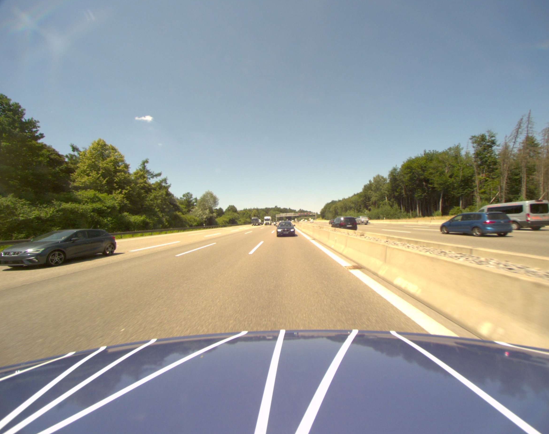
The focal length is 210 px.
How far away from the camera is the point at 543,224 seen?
1040 cm

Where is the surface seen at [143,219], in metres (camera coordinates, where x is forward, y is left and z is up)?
(37.98, 22.44, -0.49)

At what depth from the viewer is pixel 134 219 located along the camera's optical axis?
35.8 meters

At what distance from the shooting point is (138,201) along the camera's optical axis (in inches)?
1607

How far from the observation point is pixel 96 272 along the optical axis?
26.1 feet

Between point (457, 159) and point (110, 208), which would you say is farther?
point (457, 159)

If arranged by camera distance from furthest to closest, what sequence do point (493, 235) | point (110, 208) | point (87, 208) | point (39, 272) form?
point (110, 208)
point (87, 208)
point (493, 235)
point (39, 272)

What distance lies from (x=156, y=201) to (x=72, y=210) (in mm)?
18632

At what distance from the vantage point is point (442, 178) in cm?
6655

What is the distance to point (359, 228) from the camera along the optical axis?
17.6 meters

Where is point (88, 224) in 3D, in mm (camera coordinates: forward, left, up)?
(28123, 23467, -1023)

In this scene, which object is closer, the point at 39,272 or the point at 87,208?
the point at 39,272

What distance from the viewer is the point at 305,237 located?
1925 cm

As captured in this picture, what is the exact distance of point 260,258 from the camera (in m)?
9.47

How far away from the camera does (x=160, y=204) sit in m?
45.8

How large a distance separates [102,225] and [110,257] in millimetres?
23487

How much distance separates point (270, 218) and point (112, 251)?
226 ft

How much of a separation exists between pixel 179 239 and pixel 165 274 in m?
15.8

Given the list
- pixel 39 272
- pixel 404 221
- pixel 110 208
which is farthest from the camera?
pixel 404 221

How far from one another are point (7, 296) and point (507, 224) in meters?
20.8

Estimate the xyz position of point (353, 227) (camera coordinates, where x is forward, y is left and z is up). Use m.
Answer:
(17.75, -6.63, -0.88)

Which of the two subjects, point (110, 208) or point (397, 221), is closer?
point (110, 208)

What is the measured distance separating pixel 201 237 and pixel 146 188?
147 ft
